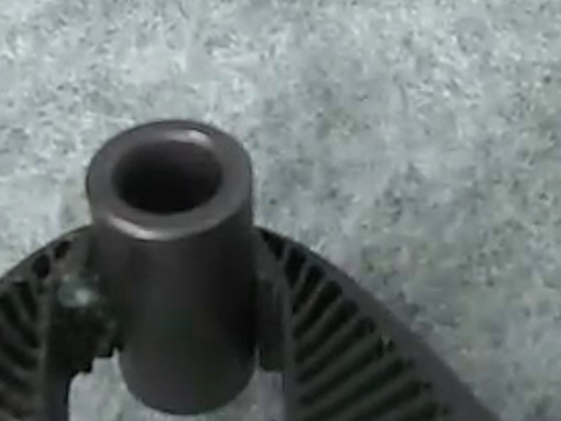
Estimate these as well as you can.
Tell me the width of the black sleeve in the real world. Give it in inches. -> About 0.8 inches.
